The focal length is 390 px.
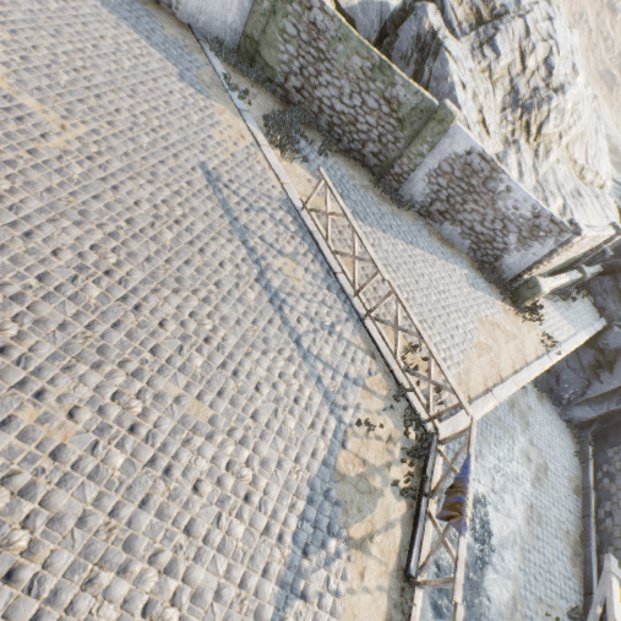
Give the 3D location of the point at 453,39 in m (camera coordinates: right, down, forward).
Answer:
(5.50, -10.24, 15.24)

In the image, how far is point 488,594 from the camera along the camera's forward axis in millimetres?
10733

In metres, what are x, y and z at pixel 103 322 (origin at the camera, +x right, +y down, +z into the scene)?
(-3.30, 0.22, 6.57)

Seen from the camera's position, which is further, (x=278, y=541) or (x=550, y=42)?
(x=550, y=42)

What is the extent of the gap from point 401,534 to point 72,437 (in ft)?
18.5

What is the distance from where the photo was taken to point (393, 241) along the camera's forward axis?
41.2 ft

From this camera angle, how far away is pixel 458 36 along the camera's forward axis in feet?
54.3

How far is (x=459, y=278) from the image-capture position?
13485 millimetres

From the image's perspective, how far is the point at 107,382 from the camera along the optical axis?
6058 mm

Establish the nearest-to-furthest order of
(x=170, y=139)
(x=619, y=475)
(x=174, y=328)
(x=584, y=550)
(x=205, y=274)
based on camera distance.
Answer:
(x=174, y=328) → (x=205, y=274) → (x=170, y=139) → (x=584, y=550) → (x=619, y=475)

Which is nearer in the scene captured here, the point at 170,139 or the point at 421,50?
the point at 170,139

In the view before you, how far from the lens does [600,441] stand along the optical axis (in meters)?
17.2

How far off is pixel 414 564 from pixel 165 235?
25.5ft

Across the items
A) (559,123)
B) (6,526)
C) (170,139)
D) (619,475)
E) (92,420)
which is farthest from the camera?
(559,123)

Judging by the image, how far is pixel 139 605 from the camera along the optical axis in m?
4.72

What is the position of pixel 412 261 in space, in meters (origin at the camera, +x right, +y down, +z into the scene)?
(3.29, -1.54, 12.48)

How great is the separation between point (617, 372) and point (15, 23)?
2402 centimetres

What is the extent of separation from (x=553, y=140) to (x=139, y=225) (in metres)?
19.6

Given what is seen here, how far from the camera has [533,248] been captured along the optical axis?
13.7m

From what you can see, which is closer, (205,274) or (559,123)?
(205,274)

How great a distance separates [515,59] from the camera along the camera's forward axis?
58.6ft

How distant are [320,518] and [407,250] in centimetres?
887

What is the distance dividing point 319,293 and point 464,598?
31.4ft
